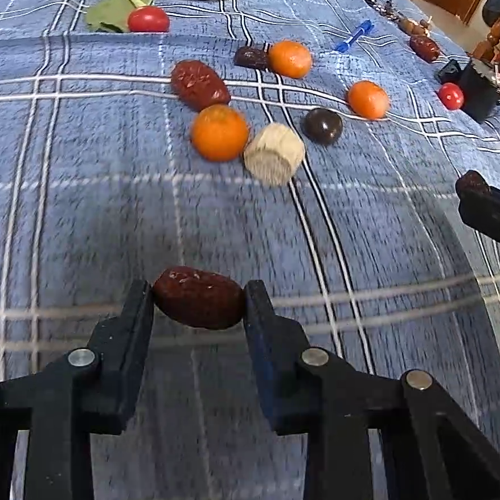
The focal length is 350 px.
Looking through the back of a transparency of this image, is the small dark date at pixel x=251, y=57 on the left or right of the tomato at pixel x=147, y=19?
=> left
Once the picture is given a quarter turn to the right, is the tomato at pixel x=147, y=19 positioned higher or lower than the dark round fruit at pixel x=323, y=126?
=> higher
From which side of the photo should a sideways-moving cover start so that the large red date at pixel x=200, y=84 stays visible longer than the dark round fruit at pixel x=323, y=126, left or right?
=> right
